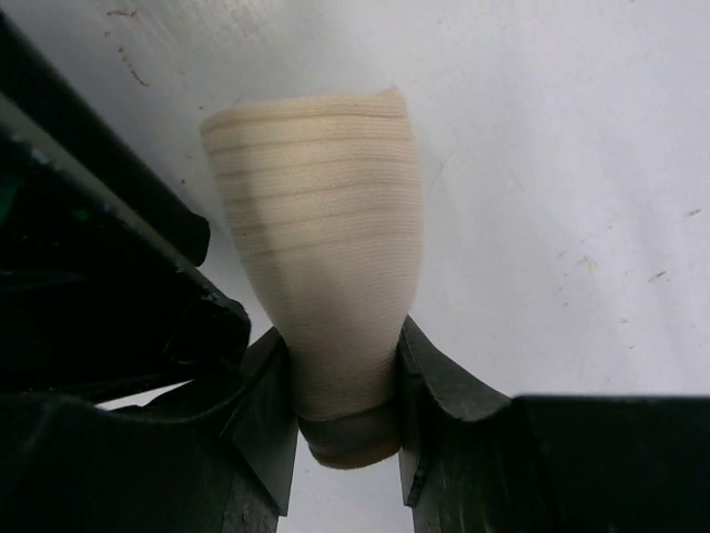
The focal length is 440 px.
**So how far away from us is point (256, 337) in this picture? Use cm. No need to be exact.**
I'd estimate 19cm.

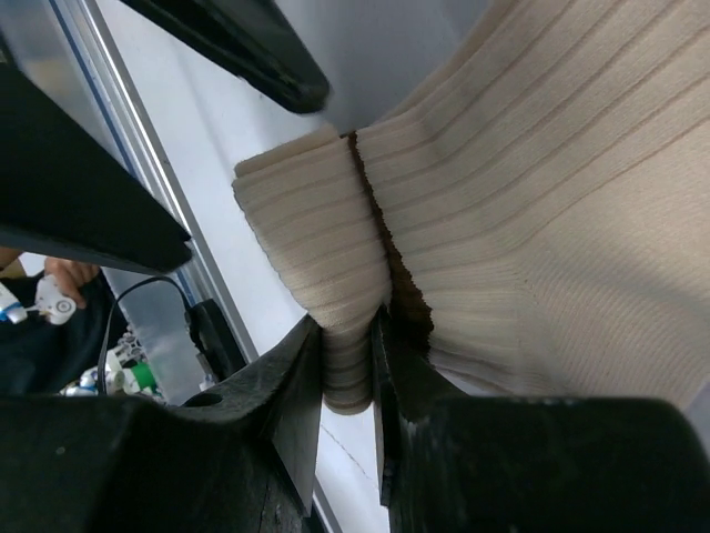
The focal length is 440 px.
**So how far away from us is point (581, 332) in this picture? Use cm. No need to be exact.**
I'd estimate 9cm.

